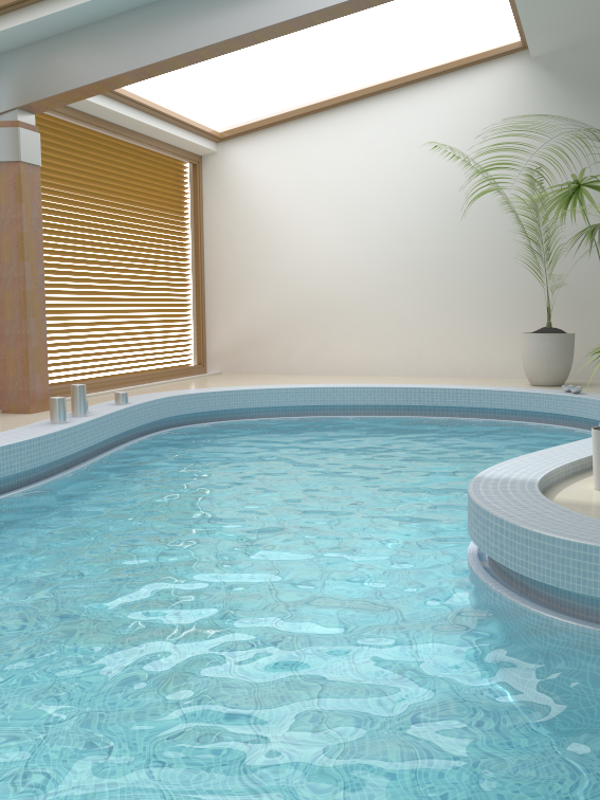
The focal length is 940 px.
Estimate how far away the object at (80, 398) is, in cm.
749.1
